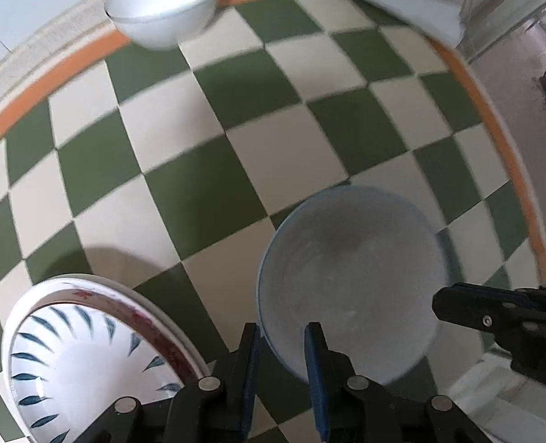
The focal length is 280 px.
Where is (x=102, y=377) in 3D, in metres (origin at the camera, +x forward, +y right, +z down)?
(0.167, -0.141, 0.121)

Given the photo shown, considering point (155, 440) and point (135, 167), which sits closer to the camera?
point (155, 440)

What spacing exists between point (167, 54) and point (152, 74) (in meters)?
0.027

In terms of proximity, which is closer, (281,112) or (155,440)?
(155,440)

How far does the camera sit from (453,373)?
20.7cm

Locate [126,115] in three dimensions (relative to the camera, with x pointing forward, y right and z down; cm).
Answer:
(21.1, -12.9, -9.9)

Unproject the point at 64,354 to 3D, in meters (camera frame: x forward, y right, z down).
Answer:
(0.160, -0.173, 0.101)

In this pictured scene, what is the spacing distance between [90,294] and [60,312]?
0.036 metres

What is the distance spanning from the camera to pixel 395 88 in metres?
0.245

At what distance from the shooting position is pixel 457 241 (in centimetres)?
22.9

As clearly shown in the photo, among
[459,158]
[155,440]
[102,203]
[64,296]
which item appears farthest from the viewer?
[459,158]

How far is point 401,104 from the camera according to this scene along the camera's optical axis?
243 millimetres

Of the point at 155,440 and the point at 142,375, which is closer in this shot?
the point at 155,440

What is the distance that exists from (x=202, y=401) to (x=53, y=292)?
156 millimetres

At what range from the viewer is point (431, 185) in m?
0.233

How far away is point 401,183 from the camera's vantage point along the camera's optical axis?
0.751 feet

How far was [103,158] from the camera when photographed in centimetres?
20.3

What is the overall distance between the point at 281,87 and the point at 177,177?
12.0cm

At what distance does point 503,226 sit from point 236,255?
299 mm

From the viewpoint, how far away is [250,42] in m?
0.235

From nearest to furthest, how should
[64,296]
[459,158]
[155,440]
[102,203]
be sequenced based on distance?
1. [155,440]
2. [64,296]
3. [102,203]
4. [459,158]

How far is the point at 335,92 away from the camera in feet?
0.771

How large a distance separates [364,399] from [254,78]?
248mm
